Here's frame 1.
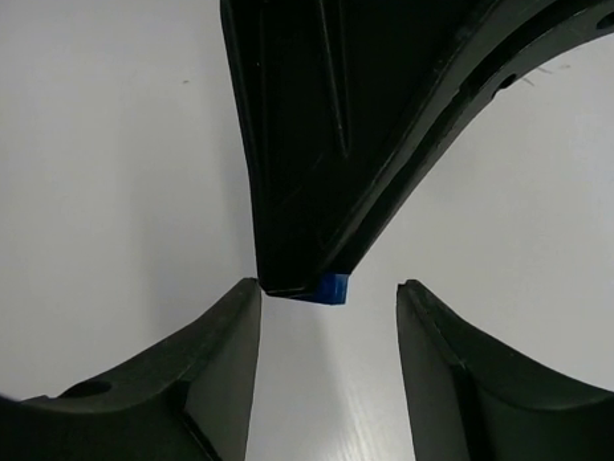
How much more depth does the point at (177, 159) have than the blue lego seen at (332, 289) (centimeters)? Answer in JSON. {"value_cm": 23.6}
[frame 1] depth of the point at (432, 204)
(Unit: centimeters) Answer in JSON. {"value_cm": 36.1}
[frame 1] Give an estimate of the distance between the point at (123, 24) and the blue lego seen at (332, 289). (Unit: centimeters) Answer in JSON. {"value_cm": 34.9}
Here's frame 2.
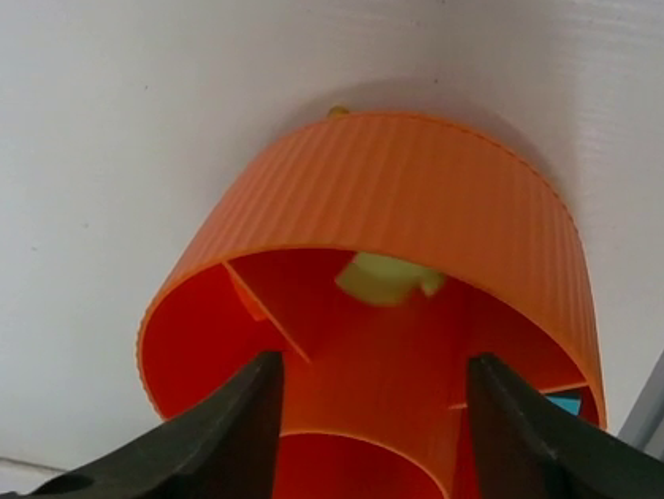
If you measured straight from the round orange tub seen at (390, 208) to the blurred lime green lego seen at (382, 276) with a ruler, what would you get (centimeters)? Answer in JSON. {"value_cm": 4.4}
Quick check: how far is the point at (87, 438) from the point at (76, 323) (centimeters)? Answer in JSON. {"value_cm": 12.7}
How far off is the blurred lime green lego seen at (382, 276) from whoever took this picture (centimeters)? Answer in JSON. {"value_cm": 19.9}
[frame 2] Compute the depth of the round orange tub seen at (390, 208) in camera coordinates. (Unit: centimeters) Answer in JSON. {"value_cm": 16.0}
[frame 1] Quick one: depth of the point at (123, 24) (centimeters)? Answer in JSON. {"value_cm": 39.7}
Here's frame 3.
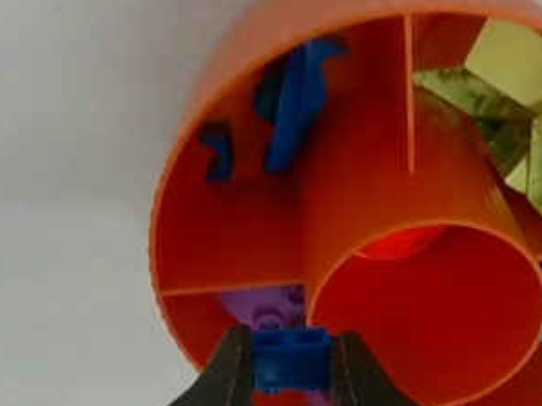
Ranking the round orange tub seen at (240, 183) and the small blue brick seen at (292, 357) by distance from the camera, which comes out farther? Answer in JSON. {"value": "round orange tub"}
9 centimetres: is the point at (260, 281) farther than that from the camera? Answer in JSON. {"value": true}
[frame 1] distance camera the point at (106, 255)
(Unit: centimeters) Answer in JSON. {"value_cm": 34.4}
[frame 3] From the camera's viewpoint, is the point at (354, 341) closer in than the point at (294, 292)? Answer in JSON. {"value": true}
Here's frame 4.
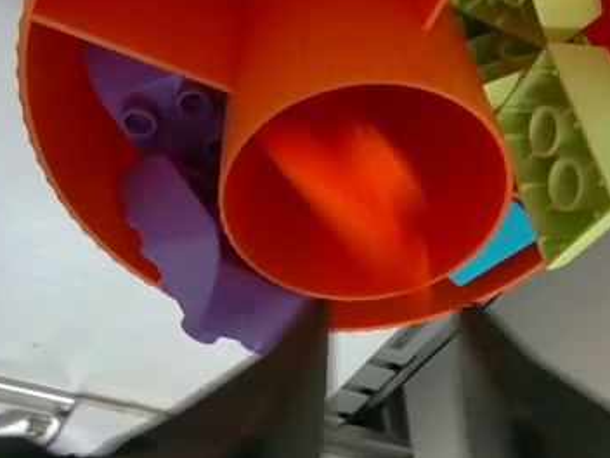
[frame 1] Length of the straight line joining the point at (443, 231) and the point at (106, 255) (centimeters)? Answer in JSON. {"value_cm": 22.4}
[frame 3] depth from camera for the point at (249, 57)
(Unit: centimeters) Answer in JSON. {"value_cm": 17.7}
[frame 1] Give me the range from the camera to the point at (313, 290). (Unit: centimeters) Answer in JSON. {"value_cm": 12.7}
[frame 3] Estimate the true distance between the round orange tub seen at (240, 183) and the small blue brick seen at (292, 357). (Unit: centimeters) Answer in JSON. {"value_cm": 12.9}
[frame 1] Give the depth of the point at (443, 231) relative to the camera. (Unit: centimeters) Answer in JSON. {"value_cm": 35.6}
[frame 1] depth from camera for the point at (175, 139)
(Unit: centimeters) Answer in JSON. {"value_cm": 37.0}
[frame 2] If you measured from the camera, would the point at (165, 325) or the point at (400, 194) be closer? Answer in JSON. {"value": "point at (400, 194)"}
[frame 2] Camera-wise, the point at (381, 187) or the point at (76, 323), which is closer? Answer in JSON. {"value": "point at (381, 187)"}
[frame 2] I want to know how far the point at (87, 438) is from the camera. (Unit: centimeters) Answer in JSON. {"value_cm": 44.7}
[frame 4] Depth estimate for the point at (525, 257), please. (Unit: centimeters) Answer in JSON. {"value_cm": 18.5}
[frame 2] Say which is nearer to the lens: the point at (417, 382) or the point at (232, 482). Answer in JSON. {"value": "point at (232, 482)"}
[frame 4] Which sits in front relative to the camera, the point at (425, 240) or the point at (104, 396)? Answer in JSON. {"value": "point at (425, 240)"}
